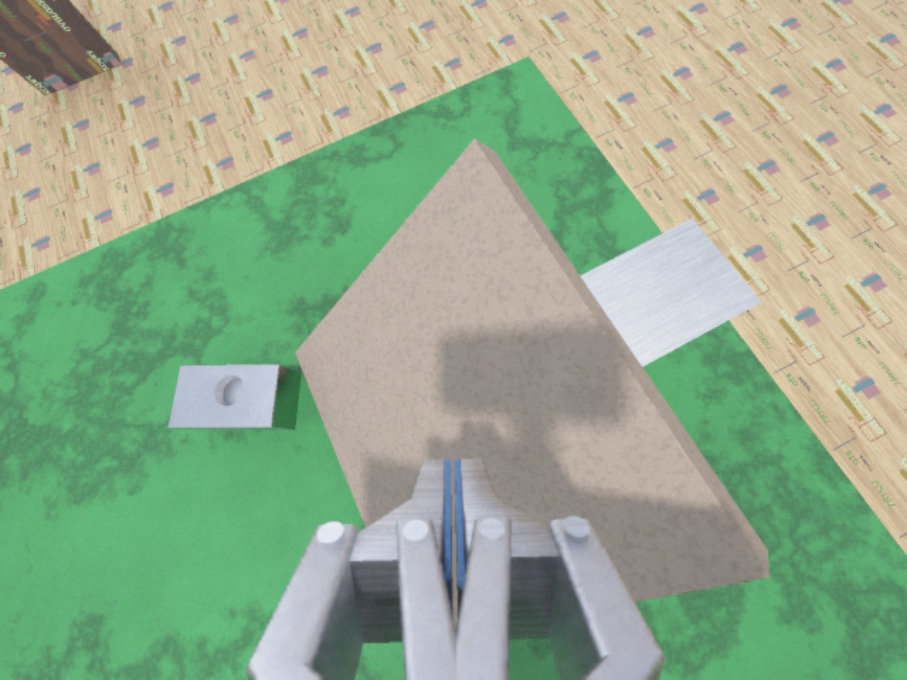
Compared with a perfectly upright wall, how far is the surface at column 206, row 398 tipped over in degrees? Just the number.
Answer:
90
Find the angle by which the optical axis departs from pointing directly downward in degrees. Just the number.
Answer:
17
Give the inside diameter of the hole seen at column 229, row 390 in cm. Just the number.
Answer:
1.8
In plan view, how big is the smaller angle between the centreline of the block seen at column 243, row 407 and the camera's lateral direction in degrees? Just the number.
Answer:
0
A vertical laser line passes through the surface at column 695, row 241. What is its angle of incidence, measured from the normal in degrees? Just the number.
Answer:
0
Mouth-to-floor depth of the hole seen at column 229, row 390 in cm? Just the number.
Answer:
0.8
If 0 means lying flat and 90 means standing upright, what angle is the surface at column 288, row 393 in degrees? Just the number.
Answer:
90
